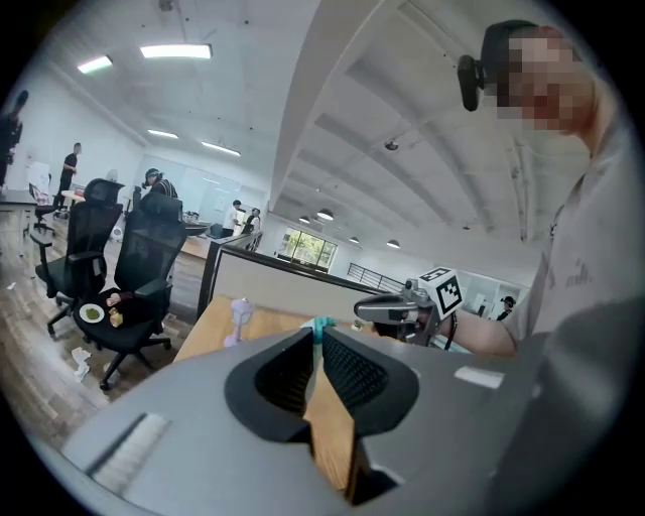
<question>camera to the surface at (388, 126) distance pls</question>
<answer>The surface at (388, 126) sits about 7.5 feet away.</answer>
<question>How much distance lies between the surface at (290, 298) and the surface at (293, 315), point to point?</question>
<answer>It comes to 0.3 feet.</answer>
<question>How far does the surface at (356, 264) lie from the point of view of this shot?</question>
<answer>It's 23.3 feet away.</answer>
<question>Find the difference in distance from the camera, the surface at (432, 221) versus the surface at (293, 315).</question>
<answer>Approximately 13.9 feet.</answer>
